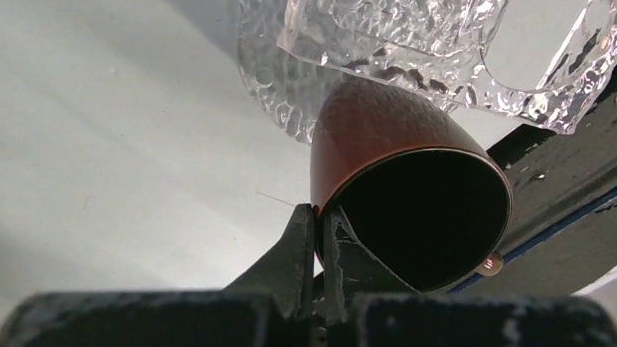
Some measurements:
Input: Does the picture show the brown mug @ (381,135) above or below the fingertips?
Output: In the picture, the brown mug @ (381,135) is above the fingertips.
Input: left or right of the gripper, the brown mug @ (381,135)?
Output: That's right.
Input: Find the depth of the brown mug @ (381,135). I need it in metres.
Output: Looks like 0.135 m.
